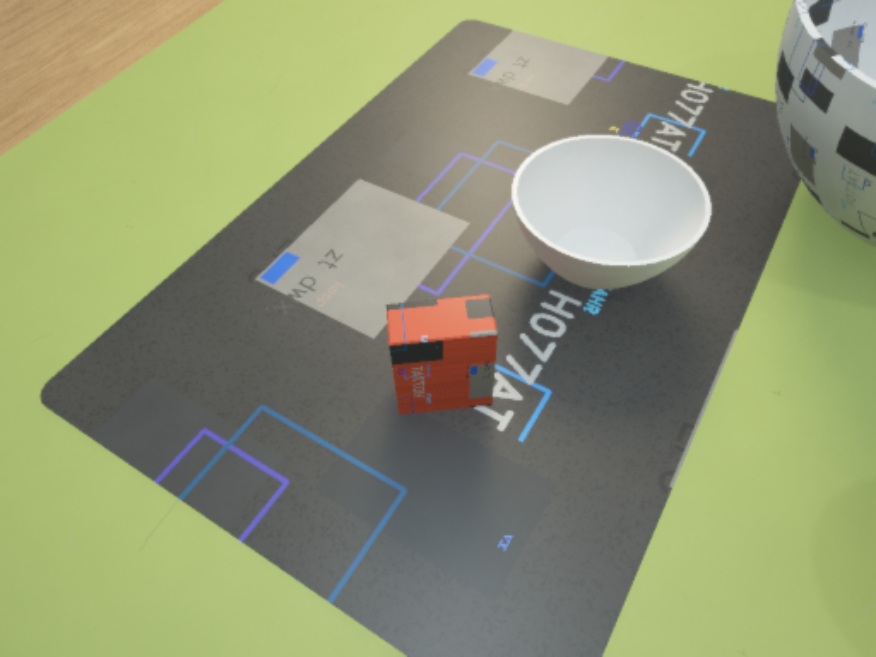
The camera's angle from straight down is 37°.
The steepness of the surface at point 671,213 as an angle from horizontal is 61°.
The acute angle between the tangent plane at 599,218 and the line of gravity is 41°.
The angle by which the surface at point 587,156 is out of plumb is 19°.
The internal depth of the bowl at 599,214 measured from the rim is 0.05 meters.
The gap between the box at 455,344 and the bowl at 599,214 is 0.05 meters.
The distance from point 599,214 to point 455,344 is 0.17 meters.
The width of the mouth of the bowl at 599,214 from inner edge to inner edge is 0.10 meters.
